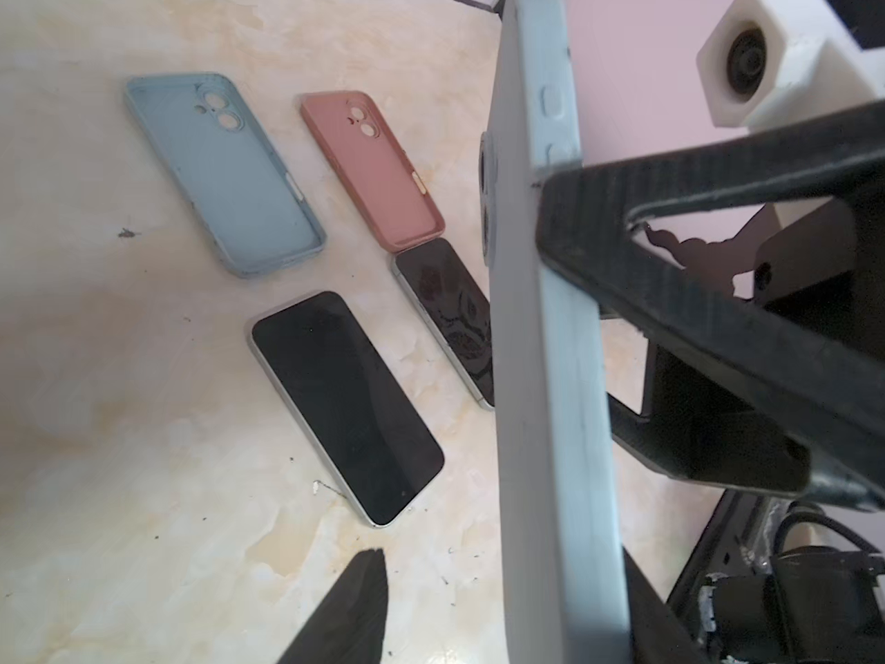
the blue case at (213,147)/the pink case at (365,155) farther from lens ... The pink case
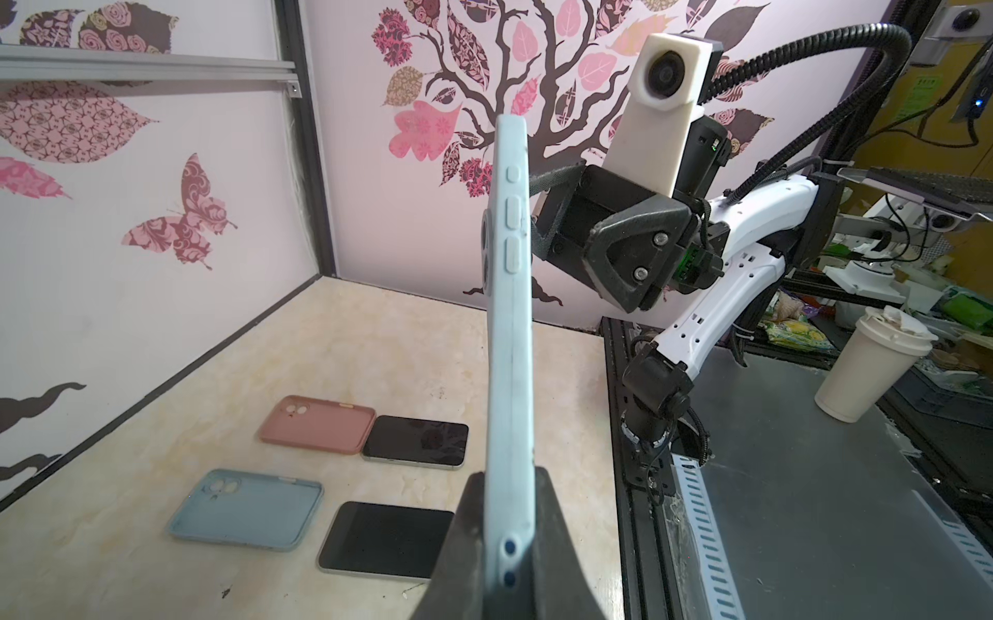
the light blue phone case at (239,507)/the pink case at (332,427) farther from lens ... The pink case
